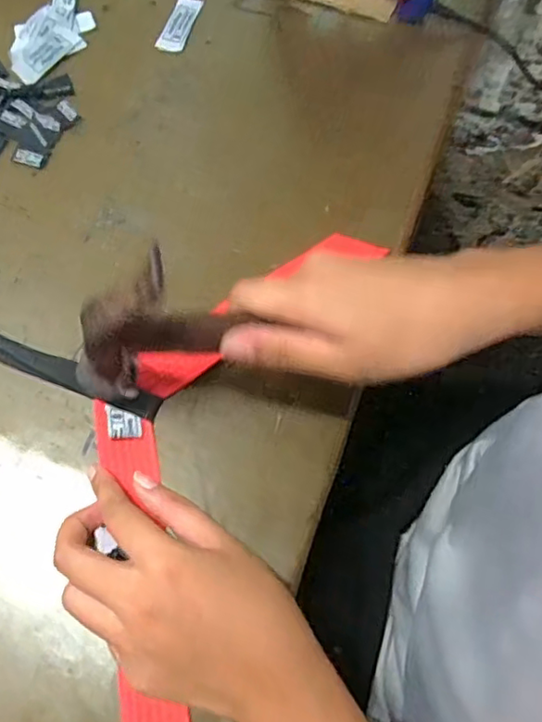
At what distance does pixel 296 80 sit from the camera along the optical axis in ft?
1.511

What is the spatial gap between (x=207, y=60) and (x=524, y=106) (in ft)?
1.048

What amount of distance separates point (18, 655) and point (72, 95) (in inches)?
15.01

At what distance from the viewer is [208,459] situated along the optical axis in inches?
13.43

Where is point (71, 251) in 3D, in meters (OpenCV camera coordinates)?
(-0.135, -0.074, 0.376)

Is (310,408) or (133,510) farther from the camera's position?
(310,408)

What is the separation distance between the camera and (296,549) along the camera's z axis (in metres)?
0.330

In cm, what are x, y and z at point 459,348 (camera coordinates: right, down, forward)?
(8.2, -0.7, 28.8)

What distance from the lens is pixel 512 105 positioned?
60.8 centimetres

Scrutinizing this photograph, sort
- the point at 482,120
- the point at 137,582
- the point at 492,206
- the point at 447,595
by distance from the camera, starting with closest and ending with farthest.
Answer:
the point at 137,582 < the point at 447,595 < the point at 482,120 < the point at 492,206

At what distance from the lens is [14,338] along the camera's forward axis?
0.350 meters

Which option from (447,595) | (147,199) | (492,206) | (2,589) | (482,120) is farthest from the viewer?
(492,206)

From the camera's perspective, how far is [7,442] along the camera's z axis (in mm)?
327

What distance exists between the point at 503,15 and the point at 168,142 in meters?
0.380

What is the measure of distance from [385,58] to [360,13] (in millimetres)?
55

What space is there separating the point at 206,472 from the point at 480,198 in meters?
0.530

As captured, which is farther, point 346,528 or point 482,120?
point 482,120

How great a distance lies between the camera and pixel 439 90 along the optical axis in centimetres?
47.2

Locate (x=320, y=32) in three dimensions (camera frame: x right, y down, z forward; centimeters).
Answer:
(3.6, -26.6, 48.0)

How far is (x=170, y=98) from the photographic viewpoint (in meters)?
0.439

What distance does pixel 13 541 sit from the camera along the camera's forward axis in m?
0.307

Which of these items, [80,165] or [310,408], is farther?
[80,165]

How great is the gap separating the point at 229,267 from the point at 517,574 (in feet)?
0.749
